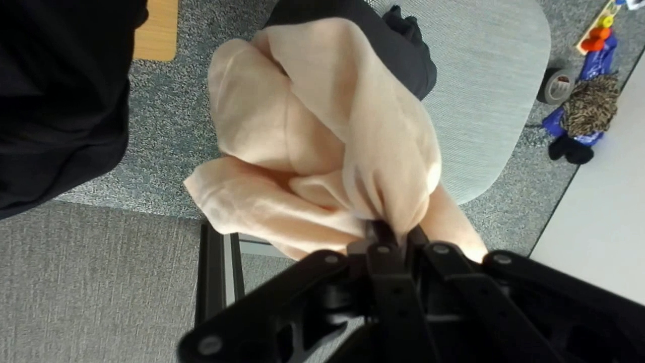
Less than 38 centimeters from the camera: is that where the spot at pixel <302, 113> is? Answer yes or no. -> yes
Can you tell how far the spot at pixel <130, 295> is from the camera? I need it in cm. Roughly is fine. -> 138 centimeters
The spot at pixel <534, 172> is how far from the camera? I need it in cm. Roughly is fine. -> 162 centimeters
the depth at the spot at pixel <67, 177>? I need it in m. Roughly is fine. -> 0.26 meters
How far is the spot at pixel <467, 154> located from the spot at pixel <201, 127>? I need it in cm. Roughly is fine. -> 82 centimeters
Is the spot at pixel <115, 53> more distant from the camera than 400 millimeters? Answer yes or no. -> no
